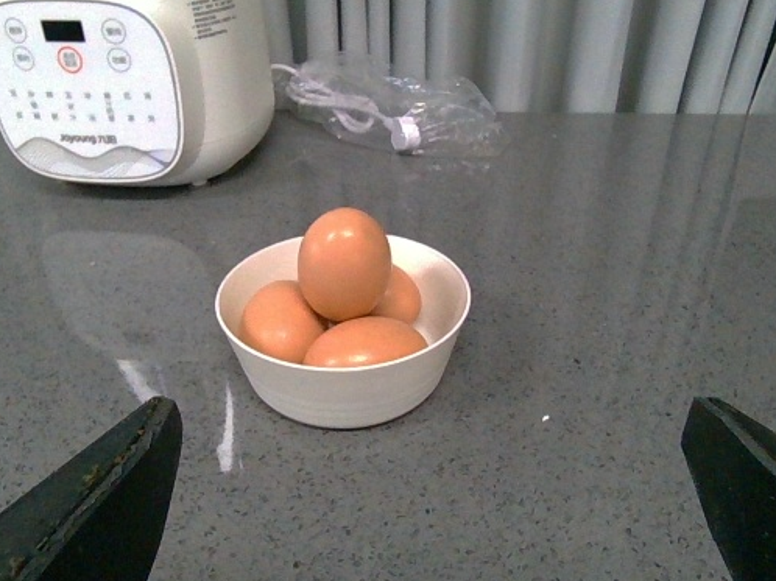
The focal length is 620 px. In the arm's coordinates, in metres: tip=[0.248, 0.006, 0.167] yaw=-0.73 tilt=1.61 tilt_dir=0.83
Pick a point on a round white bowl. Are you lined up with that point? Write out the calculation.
Round white bowl: at (340, 396)
Where the gripper would land if it went straight down: below the image
Error right in the image ≈ -0.024 m
Error up in the image ≈ 0.125 m
Image right, in the arm's axes = (cos(yaw), sin(yaw)) = (cos(-0.73), sin(-0.73)) = (0.745, -0.667)
Image up, in the arm's axes = (-sin(yaw), cos(yaw)) = (0.667, 0.745)
Move = error right * image right + error up * image up = -0.024 * (0.745, -0.667) + 0.125 * (0.667, 0.745) = (0.065, 0.109) m
New position = tip + move = (0.248, 0.006) + (0.065, 0.109) = (0.313, 0.115) m
Distance to move = sqrt(0.065^2 + 0.109^2) = 0.127 m
Lined up (within 0.02 m)? 0.127 >= 0.02, so no
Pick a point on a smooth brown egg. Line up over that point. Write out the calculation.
Smooth brown egg: at (343, 260)
Where the gripper would land if it went straight down: below the image
Error right in the image ≈ -0.021 m
Error up in the image ≈ 0.161 m
Image right, in the arm's axes = (cos(yaw), sin(yaw)) = (cos(-0.73), sin(-0.73)) = (0.745, -0.667)
Image up, in the arm's axes = (-sin(yaw), cos(yaw)) = (0.667, 0.745)
Move = error right * image right + error up * image up = -0.021 * (0.745, -0.667) + 0.161 * (0.667, 0.745) = (0.092, 0.134) m
New position = tip + move = (0.248, 0.006) + (0.092, 0.134) = (0.340, 0.140) m
Distance to move = sqrt(0.092^2 + 0.134^2) = 0.163 m
Already lined up (within 0.02 m)? 0.163 >= 0.02, so no
